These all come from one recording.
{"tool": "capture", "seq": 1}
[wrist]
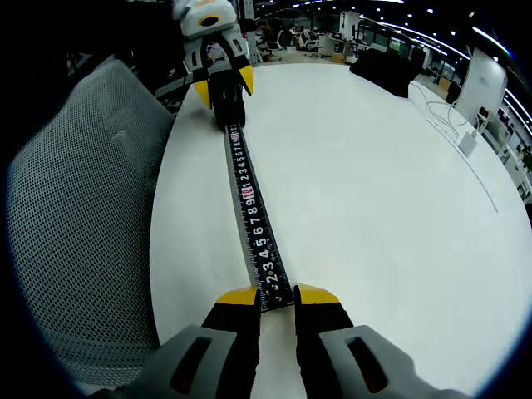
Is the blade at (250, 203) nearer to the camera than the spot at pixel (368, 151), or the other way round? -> the blade at (250, 203)
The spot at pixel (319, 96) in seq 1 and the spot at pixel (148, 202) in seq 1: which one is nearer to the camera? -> the spot at pixel (148, 202) in seq 1
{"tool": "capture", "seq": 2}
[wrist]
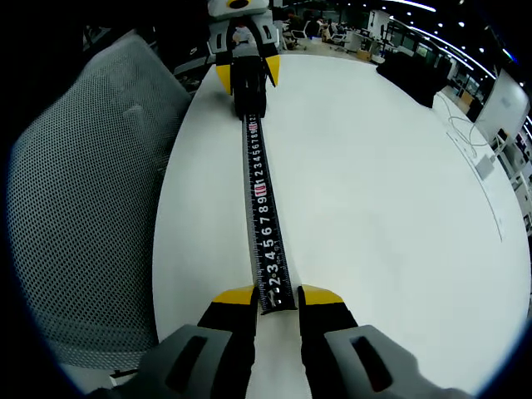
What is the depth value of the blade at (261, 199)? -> 0.157 m
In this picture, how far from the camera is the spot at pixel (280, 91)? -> 0.279 m
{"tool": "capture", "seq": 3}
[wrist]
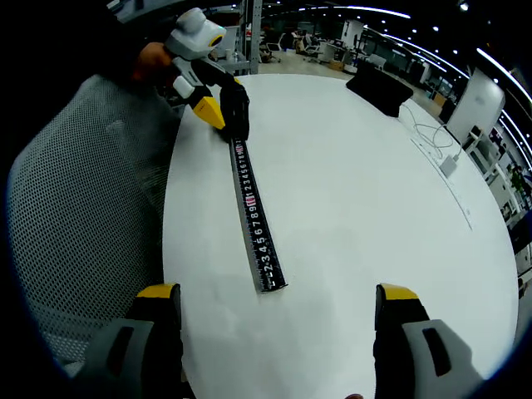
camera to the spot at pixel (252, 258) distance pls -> 0.179 m
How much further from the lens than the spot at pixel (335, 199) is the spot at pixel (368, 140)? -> 0.094 m
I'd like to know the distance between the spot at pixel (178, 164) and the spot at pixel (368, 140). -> 0.370 m
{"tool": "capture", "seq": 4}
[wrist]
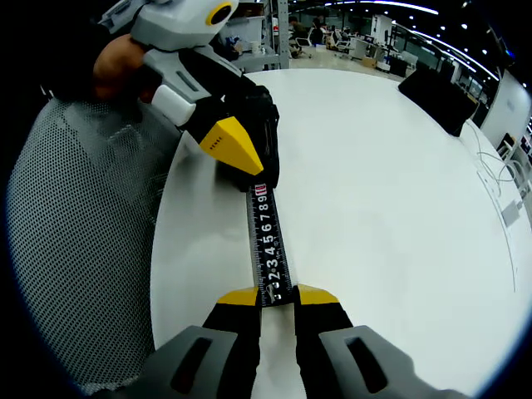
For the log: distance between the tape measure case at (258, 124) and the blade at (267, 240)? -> 0.091 m
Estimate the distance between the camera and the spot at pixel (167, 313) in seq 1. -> 0.114 m
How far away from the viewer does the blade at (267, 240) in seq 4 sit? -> 0.130 m
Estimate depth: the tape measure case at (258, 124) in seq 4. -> 0.130 m
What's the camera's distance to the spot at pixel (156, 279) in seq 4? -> 0.130 m
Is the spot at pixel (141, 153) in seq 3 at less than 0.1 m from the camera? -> nope
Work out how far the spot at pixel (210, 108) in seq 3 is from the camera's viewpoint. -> 0.202 m
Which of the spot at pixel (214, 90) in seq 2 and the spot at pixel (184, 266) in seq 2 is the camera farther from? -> the spot at pixel (214, 90) in seq 2
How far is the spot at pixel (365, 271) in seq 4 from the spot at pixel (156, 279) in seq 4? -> 0.188 m
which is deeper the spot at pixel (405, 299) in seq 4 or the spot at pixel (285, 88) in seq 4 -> the spot at pixel (285, 88) in seq 4
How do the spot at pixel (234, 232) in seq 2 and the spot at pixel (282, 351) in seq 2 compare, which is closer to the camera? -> the spot at pixel (282, 351) in seq 2
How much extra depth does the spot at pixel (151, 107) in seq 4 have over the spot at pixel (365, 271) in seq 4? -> 0.059 m
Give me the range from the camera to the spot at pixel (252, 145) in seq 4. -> 0.126 m
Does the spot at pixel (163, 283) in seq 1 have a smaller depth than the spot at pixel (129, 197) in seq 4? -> yep
